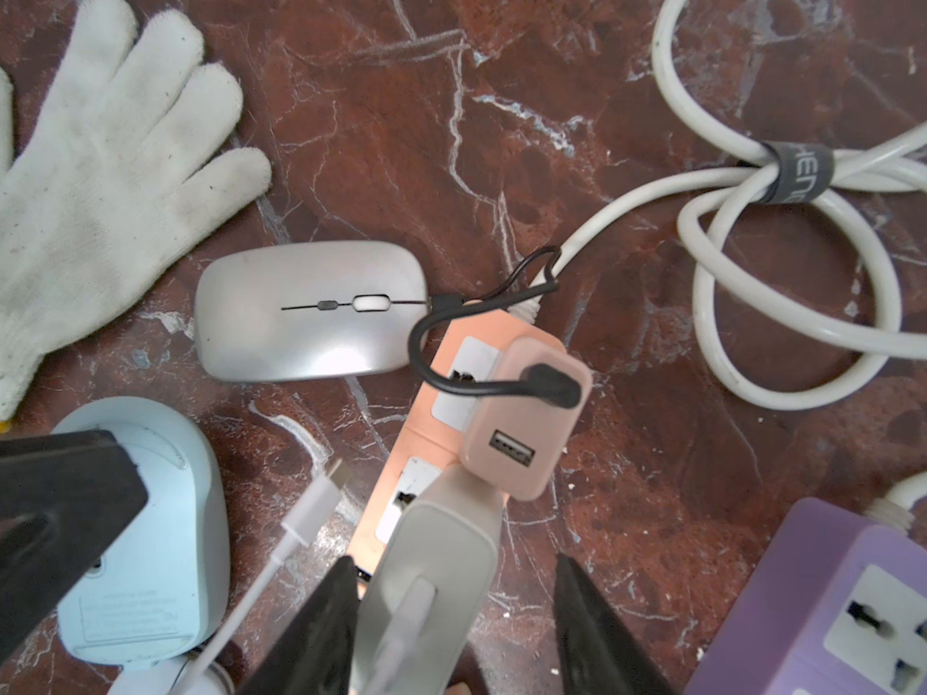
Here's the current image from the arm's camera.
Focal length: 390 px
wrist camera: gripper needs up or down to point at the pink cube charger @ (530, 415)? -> Up
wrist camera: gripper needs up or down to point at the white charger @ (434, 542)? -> Up
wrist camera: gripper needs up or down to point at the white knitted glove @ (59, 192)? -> Up
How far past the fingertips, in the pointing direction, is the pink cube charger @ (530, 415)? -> Roughly 2.6 cm
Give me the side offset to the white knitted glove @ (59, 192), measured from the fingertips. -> 19.8 cm to the left
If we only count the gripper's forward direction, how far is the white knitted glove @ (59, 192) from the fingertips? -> Roughly 14.4 cm
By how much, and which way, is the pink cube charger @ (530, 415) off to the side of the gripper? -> 2.0 cm to the right
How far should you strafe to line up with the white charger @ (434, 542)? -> 0.5 cm to the left
